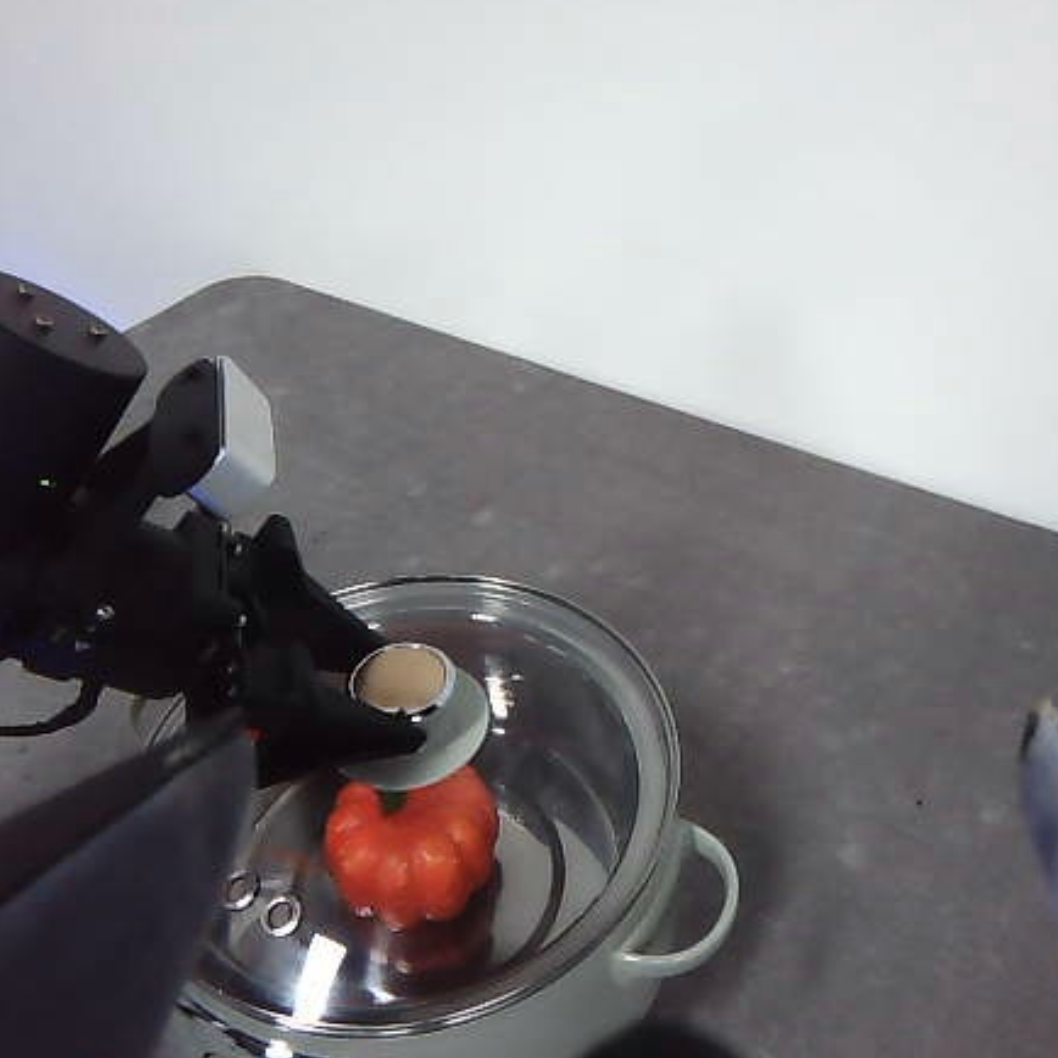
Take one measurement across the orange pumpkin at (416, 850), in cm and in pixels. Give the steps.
True span ≈ 7.6 cm
Edges: (328, 863), (495, 839)
Span in pixels = √((495 - 328)² + (863 - 839)²) = 169 px
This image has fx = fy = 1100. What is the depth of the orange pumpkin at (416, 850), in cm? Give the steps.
Depth = focal length · true span / span in pixels = 1100 · 7.6 / 169 = 49.5 cm
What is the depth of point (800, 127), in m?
0.754
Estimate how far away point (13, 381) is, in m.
0.323
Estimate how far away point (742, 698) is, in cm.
70.8
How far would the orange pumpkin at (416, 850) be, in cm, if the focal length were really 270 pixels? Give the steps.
Depth = focal length · true span / span in pixels = 270 · 7.6 / 169 = 12.1 cm
